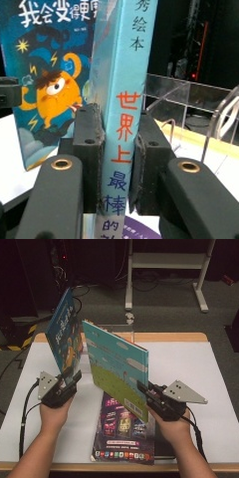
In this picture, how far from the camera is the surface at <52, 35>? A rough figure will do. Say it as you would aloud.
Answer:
Thirty-four centimetres
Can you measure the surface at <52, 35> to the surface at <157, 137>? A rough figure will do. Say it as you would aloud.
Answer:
Thirty centimetres
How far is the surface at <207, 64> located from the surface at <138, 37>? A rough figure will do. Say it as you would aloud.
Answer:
Two hundred two centimetres
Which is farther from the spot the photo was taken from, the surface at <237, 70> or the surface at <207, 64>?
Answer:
The surface at <207, 64>
